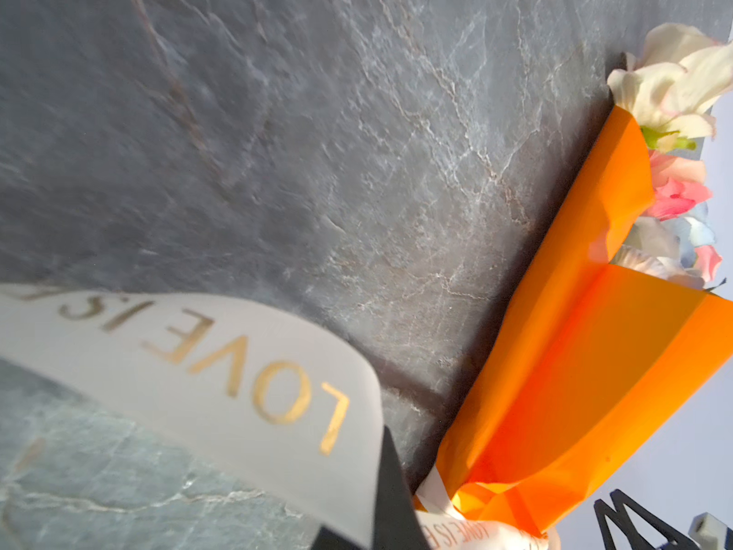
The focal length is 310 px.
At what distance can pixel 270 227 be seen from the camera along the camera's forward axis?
10.6 centimetres

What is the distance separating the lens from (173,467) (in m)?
0.115

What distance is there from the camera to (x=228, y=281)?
0.341 feet

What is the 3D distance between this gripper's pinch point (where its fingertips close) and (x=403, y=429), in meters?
0.121

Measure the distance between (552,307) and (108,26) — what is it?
0.247m

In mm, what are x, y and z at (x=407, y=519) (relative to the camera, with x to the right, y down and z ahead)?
(8, 45, 62)

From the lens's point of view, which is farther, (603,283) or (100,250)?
(603,283)

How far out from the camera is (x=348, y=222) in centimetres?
12.5

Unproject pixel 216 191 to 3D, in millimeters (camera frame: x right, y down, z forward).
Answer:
(-45, -24, 93)

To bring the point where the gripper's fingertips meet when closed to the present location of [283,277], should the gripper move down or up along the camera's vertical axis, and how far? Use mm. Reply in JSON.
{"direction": "up", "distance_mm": 49}

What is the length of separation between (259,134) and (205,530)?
15.4 centimetres

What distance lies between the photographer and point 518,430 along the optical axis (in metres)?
0.226

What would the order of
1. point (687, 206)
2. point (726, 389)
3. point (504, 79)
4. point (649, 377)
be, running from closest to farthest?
point (504, 79)
point (649, 377)
point (687, 206)
point (726, 389)

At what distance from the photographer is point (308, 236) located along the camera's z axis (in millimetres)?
116

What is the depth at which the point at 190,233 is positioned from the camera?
0.093 m

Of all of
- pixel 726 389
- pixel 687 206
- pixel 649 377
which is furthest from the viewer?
pixel 726 389

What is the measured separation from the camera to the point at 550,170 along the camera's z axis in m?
0.207

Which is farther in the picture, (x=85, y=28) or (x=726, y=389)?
(x=726, y=389)

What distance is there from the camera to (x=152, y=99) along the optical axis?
0.253 ft

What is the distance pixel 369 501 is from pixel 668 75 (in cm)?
29.0

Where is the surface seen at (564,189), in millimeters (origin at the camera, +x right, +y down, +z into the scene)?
(145, -59, 228)

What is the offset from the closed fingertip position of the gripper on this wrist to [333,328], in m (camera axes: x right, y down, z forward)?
(-0.013, -0.027, 0.044)

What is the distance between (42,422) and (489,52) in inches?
8.05

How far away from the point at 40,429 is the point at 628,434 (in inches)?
12.37

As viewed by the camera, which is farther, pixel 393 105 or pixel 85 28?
pixel 393 105

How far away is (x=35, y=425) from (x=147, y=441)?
30 mm

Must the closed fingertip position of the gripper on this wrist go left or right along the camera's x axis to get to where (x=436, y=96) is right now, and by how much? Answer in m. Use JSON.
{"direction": "right", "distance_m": 0.031}
